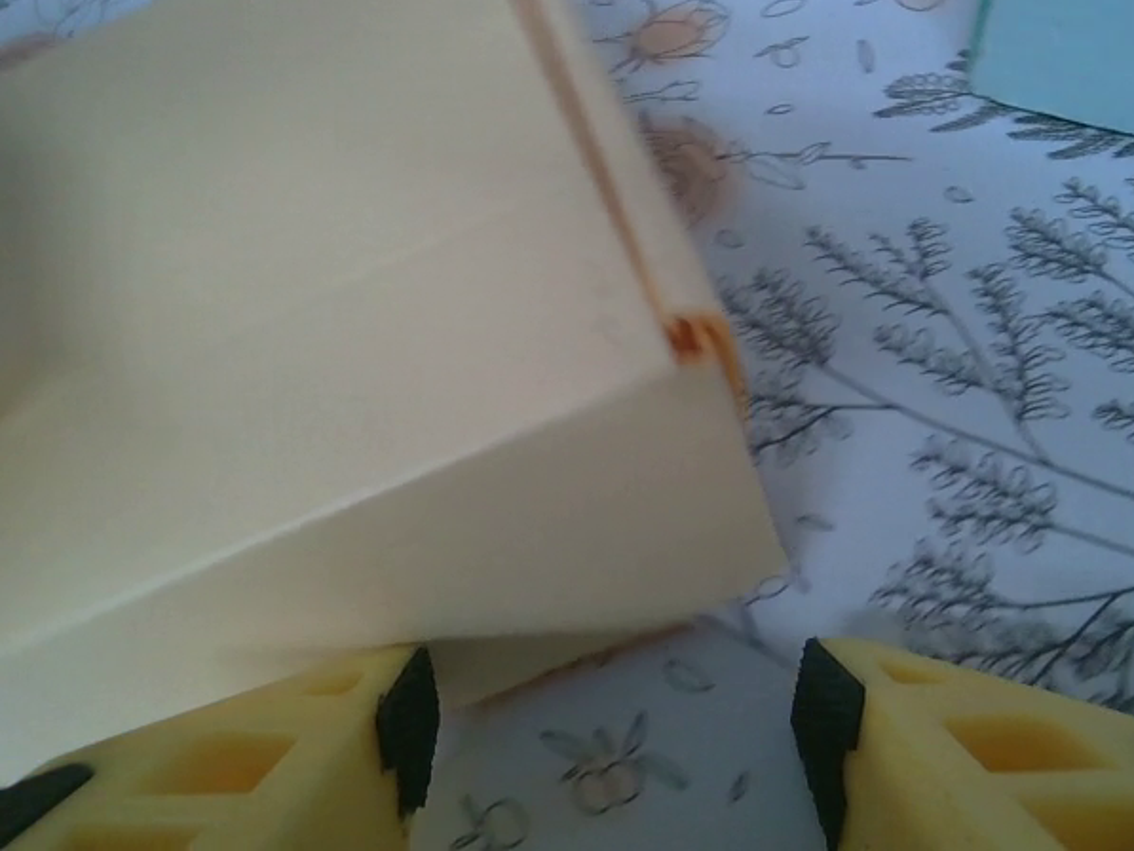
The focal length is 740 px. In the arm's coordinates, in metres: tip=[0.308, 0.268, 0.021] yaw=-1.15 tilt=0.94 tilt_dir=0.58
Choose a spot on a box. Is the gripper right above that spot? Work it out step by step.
Box: pixel (342, 301)
Where the gripper would land: (635, 684)
Offset right in the image ≈ -0.025 m
Offset up in the image ≈ 0.039 m
Image right, in the arm's axes = (cos(yaw), sin(yaw)) = (cos(-1.15), sin(-1.15)) = (0.408, -0.913)
Image up, in the arm's axes = (-sin(yaw), cos(yaw)) = (0.913, 0.408)
Move = offset right * image right + offset up * image up = -0.025 * (0.408, -0.913) + 0.039 * (0.913, 0.408) = (0.025, 0.039) m
Target = tip + move = (0.308, 0.268) + (0.025, 0.039) = (0.333, 0.307) m
Distance to move = sqrt(0.025^2 + 0.039^2) = 0.046 m
Lined up (within 0.02 m)? 0.046 >= 0.02, so no
